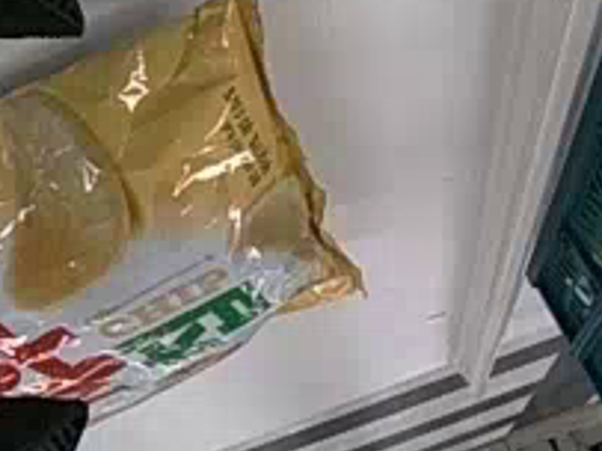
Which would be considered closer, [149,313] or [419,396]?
[149,313]

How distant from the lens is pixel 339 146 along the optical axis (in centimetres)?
28.1

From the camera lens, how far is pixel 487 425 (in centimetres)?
525.8

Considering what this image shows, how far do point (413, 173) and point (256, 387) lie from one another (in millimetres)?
247

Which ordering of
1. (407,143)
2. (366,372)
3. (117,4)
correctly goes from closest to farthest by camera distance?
(117,4)
(407,143)
(366,372)

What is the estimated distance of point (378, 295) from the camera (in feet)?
1.392

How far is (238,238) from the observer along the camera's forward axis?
0.204m

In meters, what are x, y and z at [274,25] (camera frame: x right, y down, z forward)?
(-0.009, -0.067, 0.215)

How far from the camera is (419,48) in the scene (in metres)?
0.245

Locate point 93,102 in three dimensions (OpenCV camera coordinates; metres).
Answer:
(-0.054, -0.032, 0.170)

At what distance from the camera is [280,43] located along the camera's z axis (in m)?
0.222

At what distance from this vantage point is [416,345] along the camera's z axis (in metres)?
0.534

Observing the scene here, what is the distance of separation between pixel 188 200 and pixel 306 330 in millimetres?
267

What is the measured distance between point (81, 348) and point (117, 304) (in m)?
0.026

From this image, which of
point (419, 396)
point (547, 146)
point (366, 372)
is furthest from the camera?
point (419, 396)

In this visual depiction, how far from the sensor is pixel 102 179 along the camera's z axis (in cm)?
17.3

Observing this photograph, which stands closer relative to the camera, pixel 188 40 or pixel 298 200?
pixel 188 40

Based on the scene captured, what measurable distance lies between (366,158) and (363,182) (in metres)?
0.018

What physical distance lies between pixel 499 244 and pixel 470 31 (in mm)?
143

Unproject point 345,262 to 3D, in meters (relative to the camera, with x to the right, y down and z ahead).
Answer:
(0.020, 0.016, 0.285)

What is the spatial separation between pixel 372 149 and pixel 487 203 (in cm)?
9.4

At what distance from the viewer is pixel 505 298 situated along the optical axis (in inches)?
15.51

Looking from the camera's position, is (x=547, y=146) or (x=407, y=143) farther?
(x=407, y=143)
